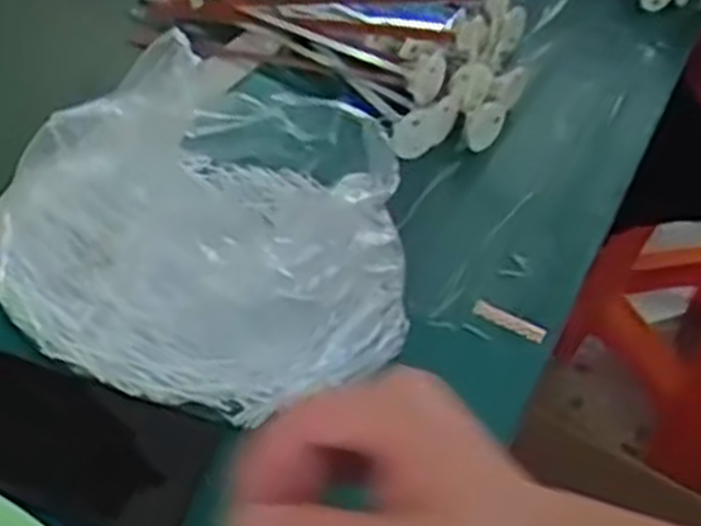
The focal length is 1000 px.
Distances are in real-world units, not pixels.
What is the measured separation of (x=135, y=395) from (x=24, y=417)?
6.7 centimetres

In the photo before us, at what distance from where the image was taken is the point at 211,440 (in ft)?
1.732

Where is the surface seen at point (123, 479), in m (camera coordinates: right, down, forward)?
(-0.124, 0.118, 0.539)

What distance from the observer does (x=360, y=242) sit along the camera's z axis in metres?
0.575

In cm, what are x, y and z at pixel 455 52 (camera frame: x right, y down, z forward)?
(8.5, -17.2, 82.5)

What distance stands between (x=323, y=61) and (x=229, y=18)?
99mm

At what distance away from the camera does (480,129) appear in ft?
2.585

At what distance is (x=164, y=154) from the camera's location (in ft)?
2.040

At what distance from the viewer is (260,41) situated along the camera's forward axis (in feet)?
2.845

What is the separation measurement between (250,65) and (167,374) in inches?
15.63

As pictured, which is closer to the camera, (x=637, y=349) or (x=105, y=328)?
(x=105, y=328)

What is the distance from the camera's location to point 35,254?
56.5cm

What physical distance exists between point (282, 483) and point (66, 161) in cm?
30.1

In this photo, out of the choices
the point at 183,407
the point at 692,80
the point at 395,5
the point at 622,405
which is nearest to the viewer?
the point at 183,407

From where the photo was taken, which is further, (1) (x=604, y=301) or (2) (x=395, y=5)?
(1) (x=604, y=301)

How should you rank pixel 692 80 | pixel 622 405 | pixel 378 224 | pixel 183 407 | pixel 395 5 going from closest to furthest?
pixel 183 407
pixel 378 224
pixel 395 5
pixel 692 80
pixel 622 405

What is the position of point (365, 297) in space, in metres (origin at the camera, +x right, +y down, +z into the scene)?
(0.008, 0.020, 0.577)

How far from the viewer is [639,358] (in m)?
1.719

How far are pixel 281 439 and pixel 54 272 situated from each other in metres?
0.246

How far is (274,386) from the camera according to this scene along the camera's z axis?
1.729 feet

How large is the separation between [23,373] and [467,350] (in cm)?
27.0

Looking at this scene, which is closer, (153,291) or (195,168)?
(153,291)

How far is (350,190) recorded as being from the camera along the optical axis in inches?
23.37
